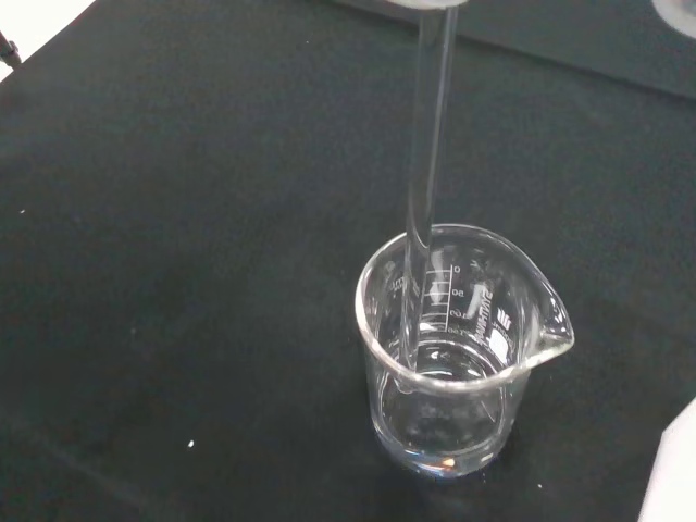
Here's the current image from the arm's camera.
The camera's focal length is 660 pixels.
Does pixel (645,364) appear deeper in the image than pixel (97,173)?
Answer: No
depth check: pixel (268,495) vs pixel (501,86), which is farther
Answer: pixel (501,86)
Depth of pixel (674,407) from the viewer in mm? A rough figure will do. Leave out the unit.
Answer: 304
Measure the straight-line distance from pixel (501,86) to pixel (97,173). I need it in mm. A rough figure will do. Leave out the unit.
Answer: 260
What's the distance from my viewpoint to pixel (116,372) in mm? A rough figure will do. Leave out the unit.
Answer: 329
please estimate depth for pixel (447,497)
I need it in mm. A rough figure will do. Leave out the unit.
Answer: 287
